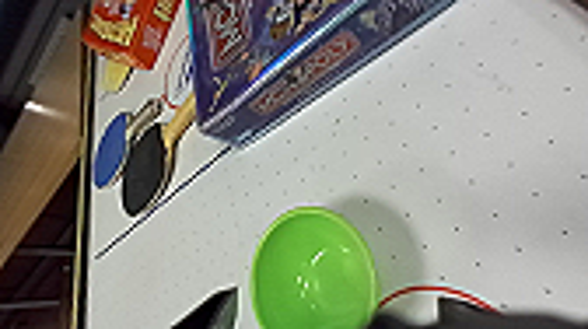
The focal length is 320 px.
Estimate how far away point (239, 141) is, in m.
0.381
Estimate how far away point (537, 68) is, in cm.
21.6
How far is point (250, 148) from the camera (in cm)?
39.0
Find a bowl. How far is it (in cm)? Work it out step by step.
Location: (313, 271)
Edge pixels: (253, 267), (372, 267)
Span in pixels = 372 - 253 = 119 px
Physical span ≈ 10.0 cm
Depth = focal length × physical span / span in pixels = 320 × 10.0 / 119 = 26.9 cm
